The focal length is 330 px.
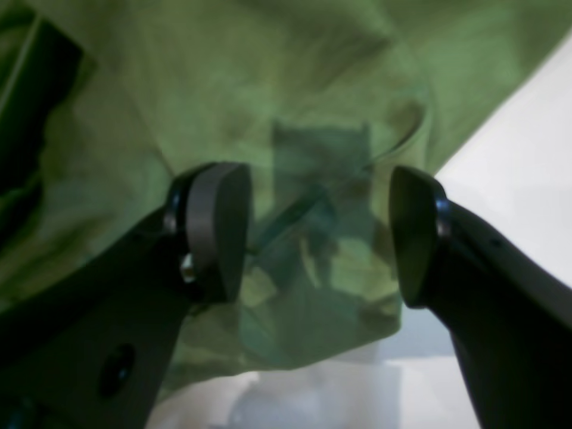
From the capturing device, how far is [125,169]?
5.19 inches

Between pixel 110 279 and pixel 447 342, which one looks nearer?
pixel 110 279

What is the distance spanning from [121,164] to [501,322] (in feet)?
0.438

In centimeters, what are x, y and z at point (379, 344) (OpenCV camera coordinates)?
(4.2, 5.8, 14.3)

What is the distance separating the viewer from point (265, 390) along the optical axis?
0.169 metres

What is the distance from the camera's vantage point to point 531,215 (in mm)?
111

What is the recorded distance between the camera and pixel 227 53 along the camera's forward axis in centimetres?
11.1

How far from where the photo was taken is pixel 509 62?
0.101m

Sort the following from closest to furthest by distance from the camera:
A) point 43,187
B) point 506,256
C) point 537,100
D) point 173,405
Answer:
point 506,256
point 537,100
point 43,187
point 173,405

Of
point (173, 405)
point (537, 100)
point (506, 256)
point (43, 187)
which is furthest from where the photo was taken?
point (173, 405)

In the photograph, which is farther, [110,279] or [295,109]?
[295,109]

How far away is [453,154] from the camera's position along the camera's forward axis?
10.8cm

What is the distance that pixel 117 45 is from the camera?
12.0cm

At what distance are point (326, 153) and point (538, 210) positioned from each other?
0.261 ft

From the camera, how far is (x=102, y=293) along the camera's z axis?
2.58 inches

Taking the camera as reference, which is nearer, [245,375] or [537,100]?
[537,100]

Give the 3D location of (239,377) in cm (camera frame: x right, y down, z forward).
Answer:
(-2.3, 8.4, 17.0)

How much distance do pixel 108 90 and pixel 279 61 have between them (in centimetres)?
6.4

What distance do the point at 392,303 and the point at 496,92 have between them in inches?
3.25

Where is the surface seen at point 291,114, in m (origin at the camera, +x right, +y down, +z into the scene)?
(0.002, -0.034, 0.113)

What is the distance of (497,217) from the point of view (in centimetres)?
11.5

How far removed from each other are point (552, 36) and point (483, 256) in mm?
81
